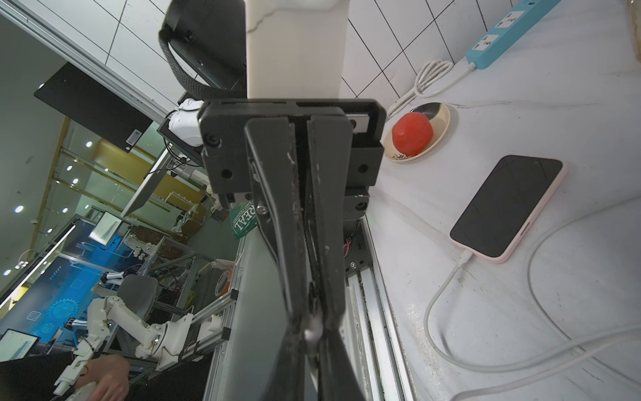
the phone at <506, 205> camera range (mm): 307
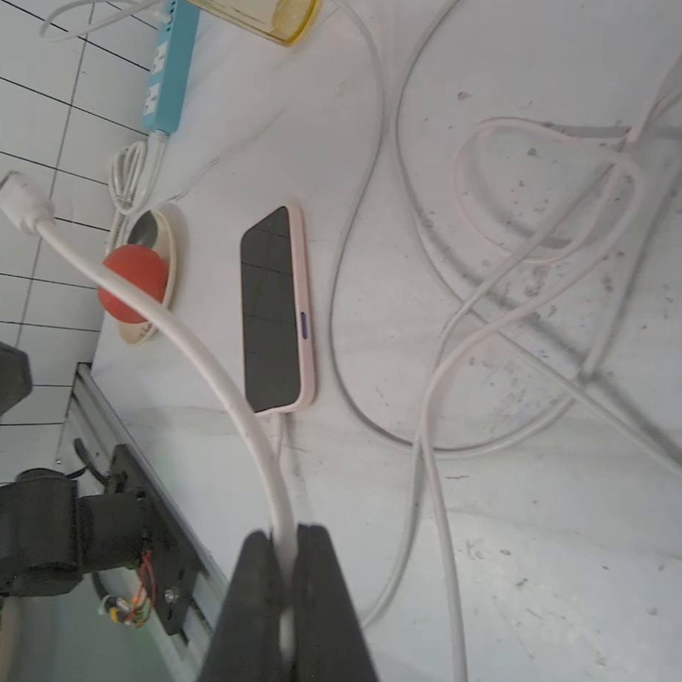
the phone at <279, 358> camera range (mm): 373
